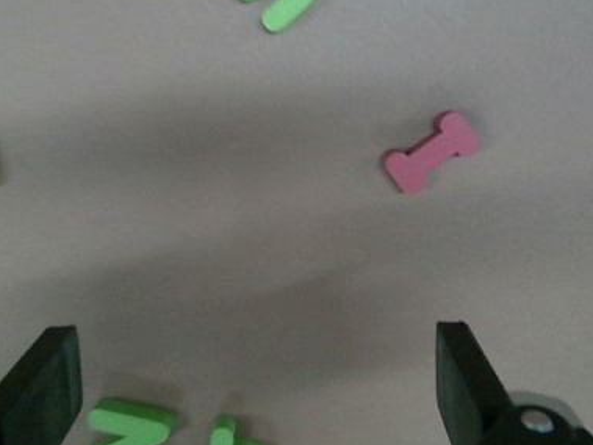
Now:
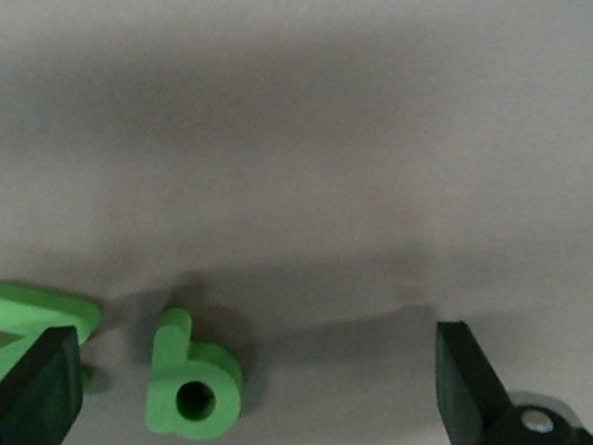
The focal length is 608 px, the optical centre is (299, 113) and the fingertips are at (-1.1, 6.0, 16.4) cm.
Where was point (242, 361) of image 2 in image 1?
out of view
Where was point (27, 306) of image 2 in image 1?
[126, 415]
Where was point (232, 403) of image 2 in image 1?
out of view
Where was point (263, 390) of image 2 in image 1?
out of view
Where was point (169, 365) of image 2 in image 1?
out of view
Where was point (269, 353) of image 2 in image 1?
out of view
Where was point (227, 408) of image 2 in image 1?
out of view
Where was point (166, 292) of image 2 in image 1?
[218, 404]
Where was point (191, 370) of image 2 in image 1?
out of view
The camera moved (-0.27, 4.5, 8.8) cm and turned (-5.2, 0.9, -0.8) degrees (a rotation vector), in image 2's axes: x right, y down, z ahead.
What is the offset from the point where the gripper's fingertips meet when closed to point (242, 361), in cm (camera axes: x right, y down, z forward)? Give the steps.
Match in image 1: out of view, so can't triangulate
Depth by eye ≈ 15.9 cm
Right of the camera = (x - centre x) * depth / focal length = (242 - 299) * 15.9 / 608 = -1.5 cm
Down from the camera = (y - centre y) * depth / focal length = (361 - 113) * 15.9 / 608 = 6.5 cm
From the fingertips = (right, down, depth) - fingertips = (-1.5, 6.5, 15.9) - (-1.1, 6.0, 16.4) = (-0.4, 0.5, -0.5) cm
Between the fingers? yes
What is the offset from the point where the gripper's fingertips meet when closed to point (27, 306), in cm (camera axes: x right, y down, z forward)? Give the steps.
Match in image 1: (126, 415)
Lens distortion: small
With the camera's turn undone = (126, 415) rotated by (5.2, -0.9, 0.8) degrees = (119, 348)
Parallax in x = 119 - 27 = 92 px
Pixels from centre = 119 - 299 = -180 px
Depth = (focal length * move right - pixels from centre * move ahead) / parallax = (608 * (-0.27) - (-180) * 8.8) / 92 = (-164.16 - (-1584)) / 92 = 1419.84 / 92 = 15.4 cm
Right of the camera = (x - centre x) * depth / focal length = (27 - 299) * 15.4 / 608 = -6.9 cm
Down from the camera = (y - centre y) * depth / focal length = (306 - 113) * 15.4 / 608 = 4.9 cm
From the fingertips = (right, down, depth) - fingertips = (-6.9, 4.9, 15.4) - (-1.1, 6.0, 16.4) = (-5.8, -1.1, -1.0) cm
Between the fingers? no
